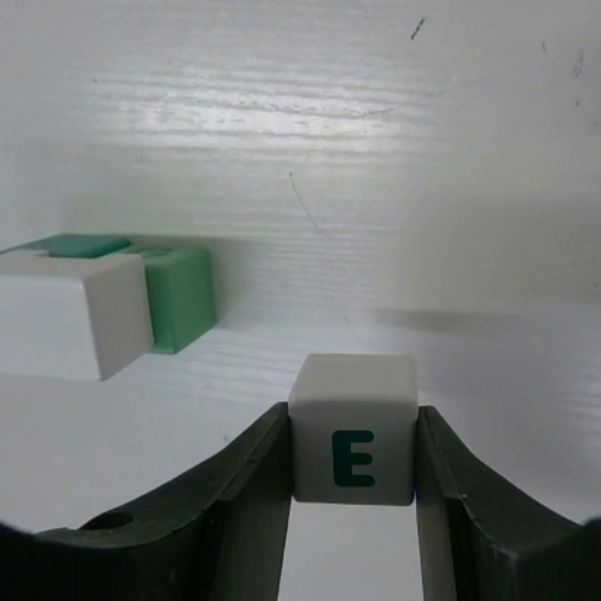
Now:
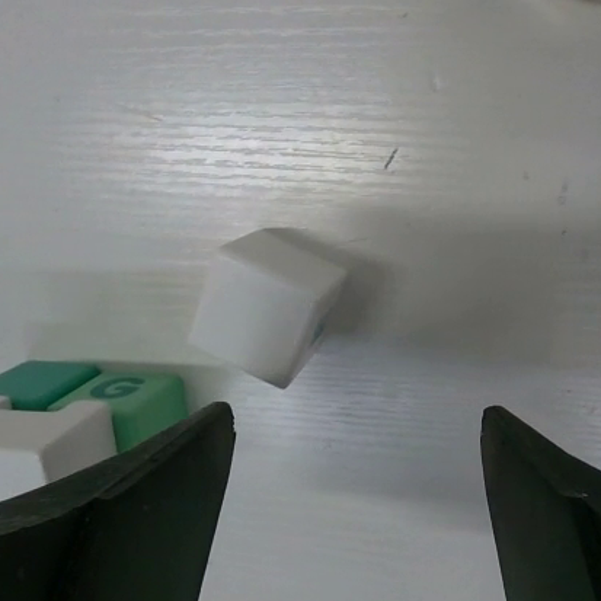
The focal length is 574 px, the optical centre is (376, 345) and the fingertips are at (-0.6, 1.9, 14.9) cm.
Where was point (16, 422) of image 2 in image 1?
[59, 262]
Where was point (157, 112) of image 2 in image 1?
out of view
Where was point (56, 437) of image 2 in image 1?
[96, 271]
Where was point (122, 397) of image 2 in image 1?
[154, 258]
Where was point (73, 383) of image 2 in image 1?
[107, 248]
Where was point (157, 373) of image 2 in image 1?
[186, 245]
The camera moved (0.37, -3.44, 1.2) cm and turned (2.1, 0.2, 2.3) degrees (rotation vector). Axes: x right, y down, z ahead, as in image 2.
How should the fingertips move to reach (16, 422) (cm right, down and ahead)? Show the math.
Same point in image 1: (59, 262)
Lens distortion: small
Without the rotation = (59, 262) rotated by (-2.1, -0.2, -2.3) degrees = (55, 296)
Shift in y = 296 - 422 = -126 px
Pixels from centre = 296 - 345 = -49 px
Depth = (focal length × move down - pixels from centre × move ahead) / shift = (574 × (-3.44) - (-49) × 1.2) / (-126) = (-1974.56 - (-58.8)) / (-126) = -1915.76 / (-126) = 15.2 cm
Right of the camera ≈ -9.7 cm
Down from the camera ≈ 2.1 cm
Offset = (right, down, depth) - fingertips = (-9.7, 2.1, 15.2) - (-0.6, 1.9, 14.9) = (-9.1, 0.2, 0.3) cm
Between the fingers? no
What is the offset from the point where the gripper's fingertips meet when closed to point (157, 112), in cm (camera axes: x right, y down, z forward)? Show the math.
Same point in image 1: out of view, so can't triangulate
Estimated depth ≈ 16.0 cm
Right of the camera = (x - centre x) × depth / focal length = (157 - 376) × 16.0 / 574 = -6.1 cm
Down from the camera = (y - centre y) × depth / focal length = (112 - 345) × 16.0 / 574 = -6.5 cm
Offset = (right, down, depth) - fingertips = (-6.1, -6.5, 16.0) - (-0.6, 1.9, 14.9) = (-5.5, -8.4, 1.1) cm
Between the fingers? no
